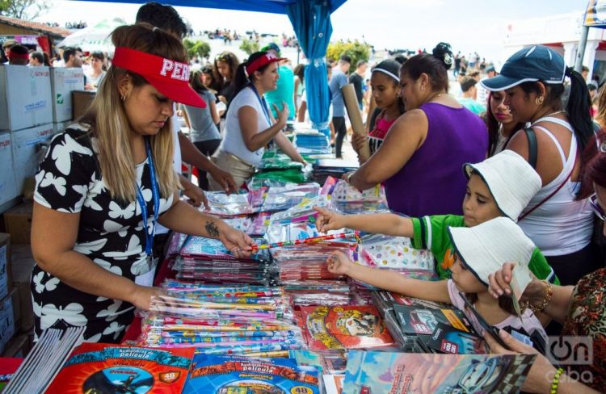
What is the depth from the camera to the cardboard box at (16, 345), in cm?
257.6
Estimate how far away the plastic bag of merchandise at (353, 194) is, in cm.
244.7
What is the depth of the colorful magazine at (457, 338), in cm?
112.4
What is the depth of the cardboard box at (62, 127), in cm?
366.4
